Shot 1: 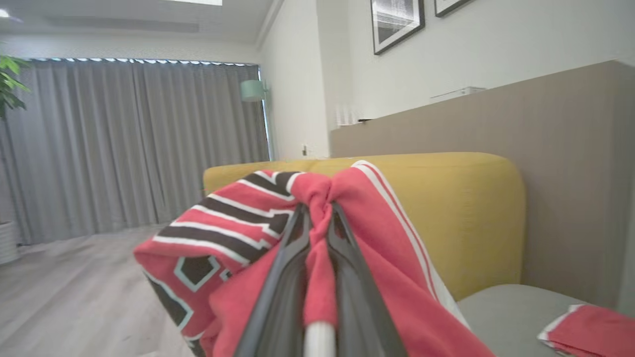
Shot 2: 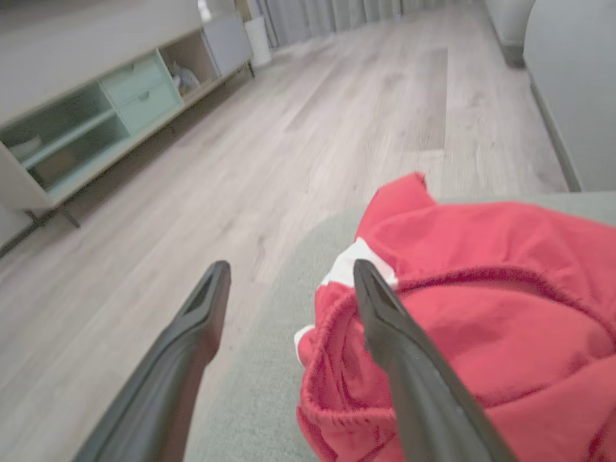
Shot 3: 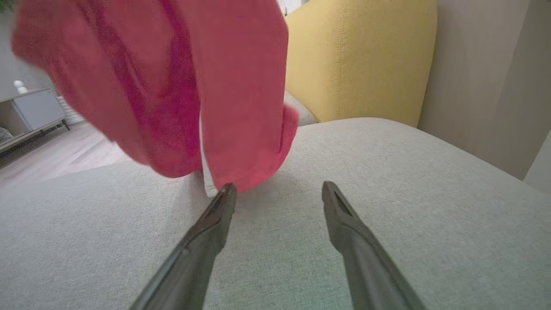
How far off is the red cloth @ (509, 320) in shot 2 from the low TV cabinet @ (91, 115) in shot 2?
It comes to 1.97 m.
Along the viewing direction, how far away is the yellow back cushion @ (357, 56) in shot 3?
It's about 0.55 m away.
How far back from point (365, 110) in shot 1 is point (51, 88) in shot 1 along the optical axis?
0.67 m behind.
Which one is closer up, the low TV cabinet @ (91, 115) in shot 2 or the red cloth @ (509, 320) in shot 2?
That's the red cloth.
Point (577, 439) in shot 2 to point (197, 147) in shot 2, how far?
Looks like 1.86 m.
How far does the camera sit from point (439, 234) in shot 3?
The camera is 0.21 m from point (439, 234) in shot 3.
